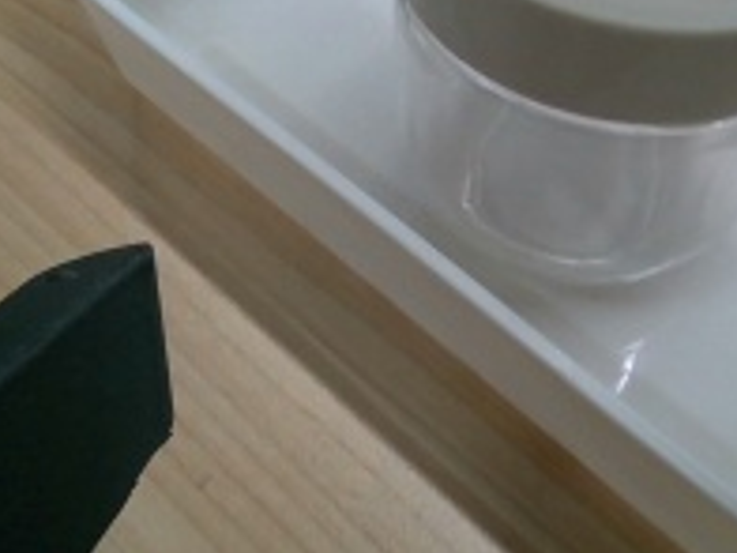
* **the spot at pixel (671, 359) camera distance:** 17.4 cm
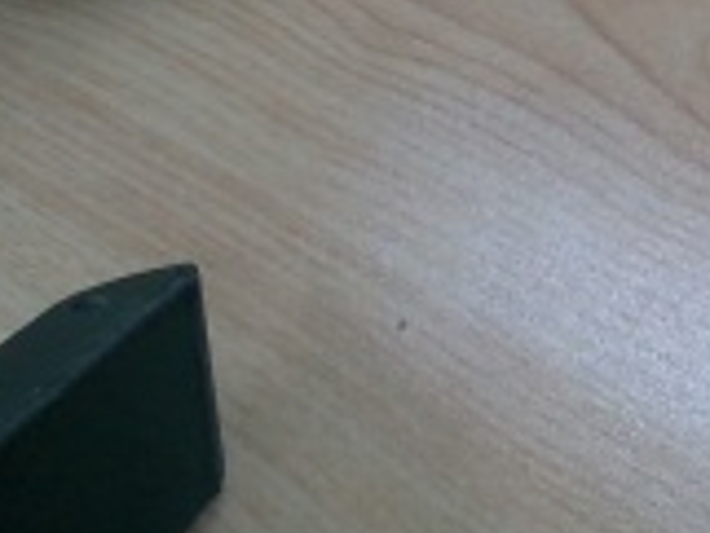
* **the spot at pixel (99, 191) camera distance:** 12.0 cm
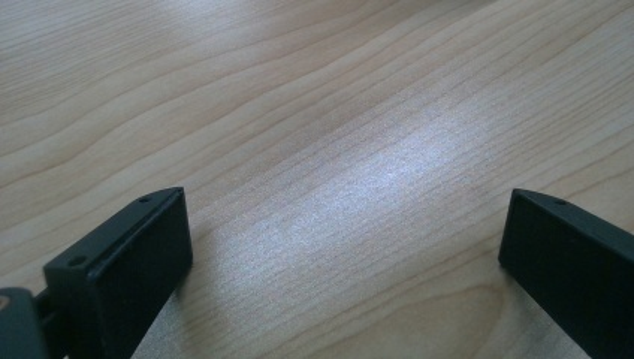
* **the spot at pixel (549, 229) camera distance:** 7.0 cm
